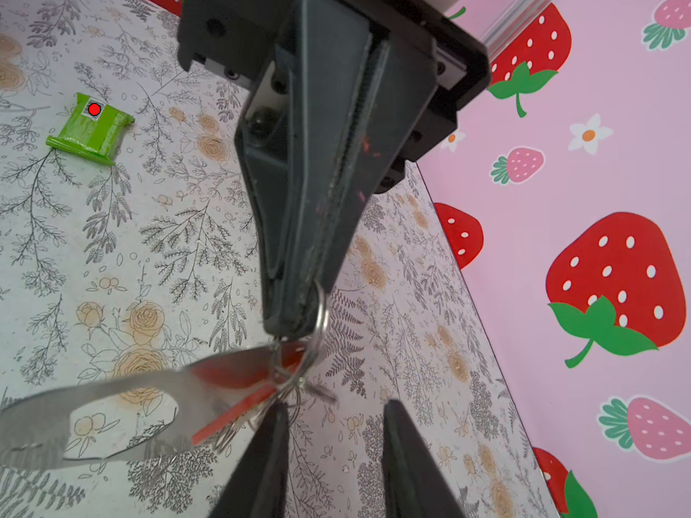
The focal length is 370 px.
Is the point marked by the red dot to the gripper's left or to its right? left
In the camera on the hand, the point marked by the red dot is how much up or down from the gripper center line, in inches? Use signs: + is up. 0.5
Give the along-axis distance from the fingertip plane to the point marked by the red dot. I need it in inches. 12.0
